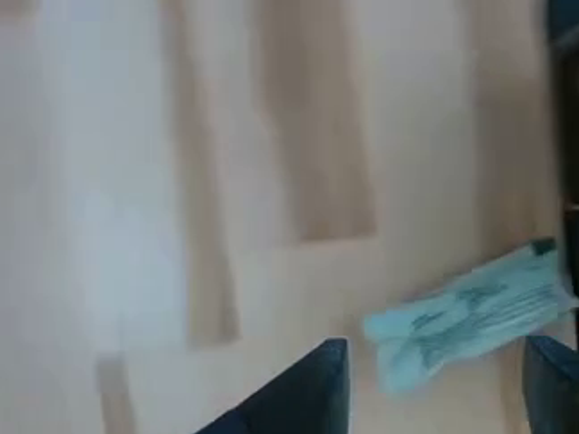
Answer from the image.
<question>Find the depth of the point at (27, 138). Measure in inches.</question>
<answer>7.3 inches</answer>
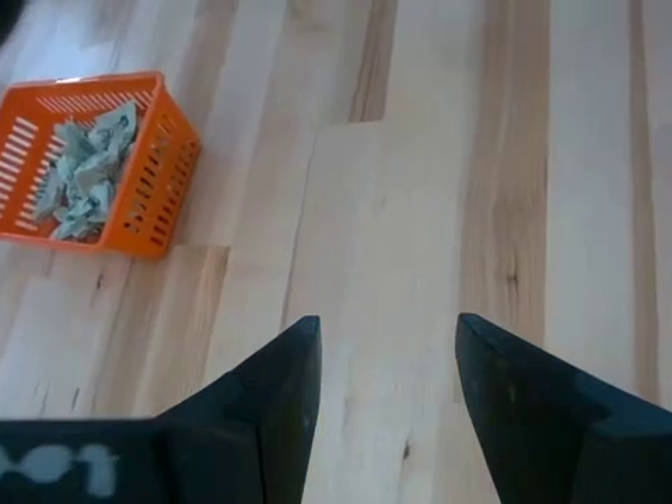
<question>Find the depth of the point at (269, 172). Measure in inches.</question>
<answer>11.4 inches</answer>
